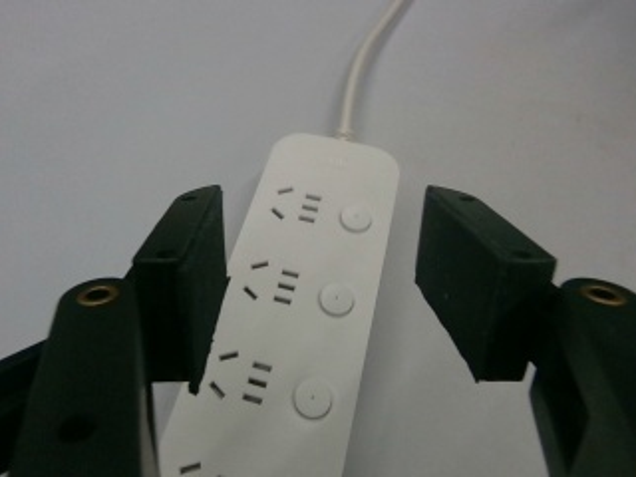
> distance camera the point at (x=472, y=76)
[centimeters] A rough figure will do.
31 centimeters
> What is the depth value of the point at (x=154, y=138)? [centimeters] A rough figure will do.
27 centimeters
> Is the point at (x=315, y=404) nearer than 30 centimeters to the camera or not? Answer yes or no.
yes
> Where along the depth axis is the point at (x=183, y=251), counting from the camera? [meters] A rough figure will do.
0.08 meters
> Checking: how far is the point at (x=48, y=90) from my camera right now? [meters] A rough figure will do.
0.29 meters
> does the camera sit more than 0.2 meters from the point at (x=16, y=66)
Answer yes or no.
yes
